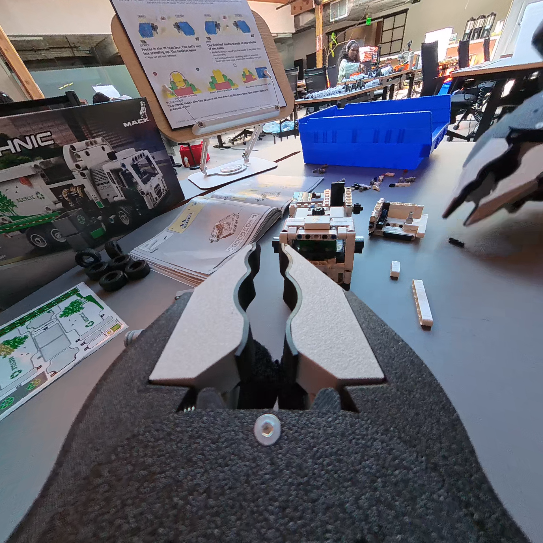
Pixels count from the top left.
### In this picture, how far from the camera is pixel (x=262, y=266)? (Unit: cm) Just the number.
29

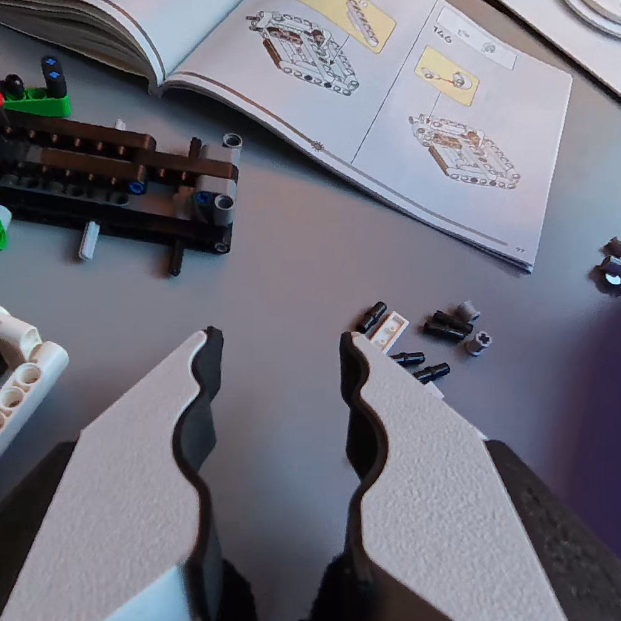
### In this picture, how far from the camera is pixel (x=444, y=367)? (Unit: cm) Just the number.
20

